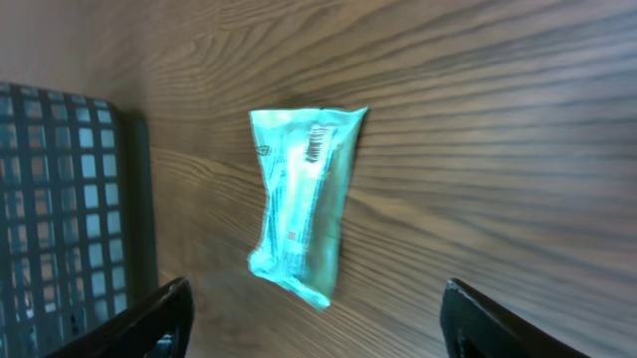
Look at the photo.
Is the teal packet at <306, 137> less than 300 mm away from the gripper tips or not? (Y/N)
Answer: Y
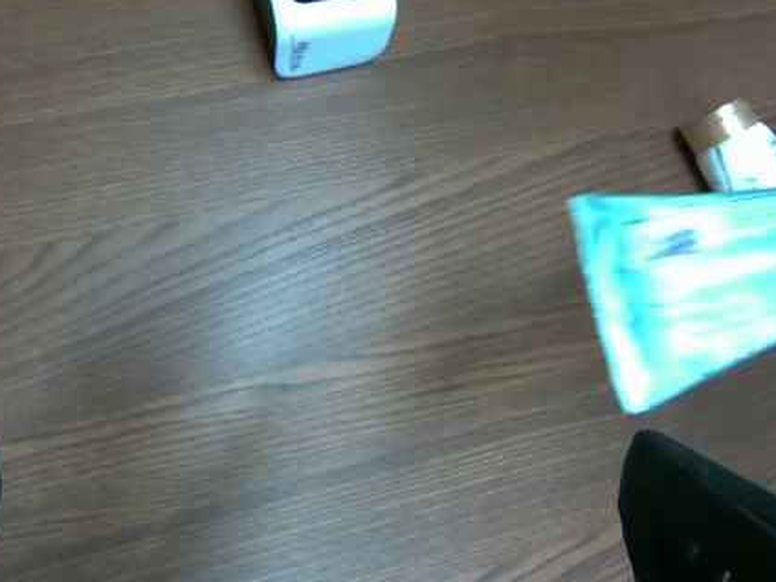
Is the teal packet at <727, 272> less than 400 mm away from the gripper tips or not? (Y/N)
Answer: Y
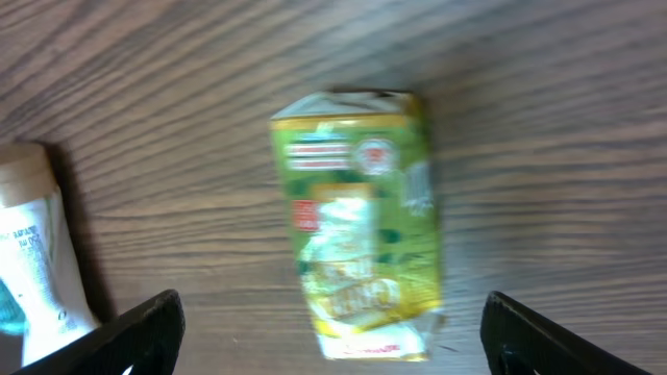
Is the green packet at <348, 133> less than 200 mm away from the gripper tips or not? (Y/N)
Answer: Y
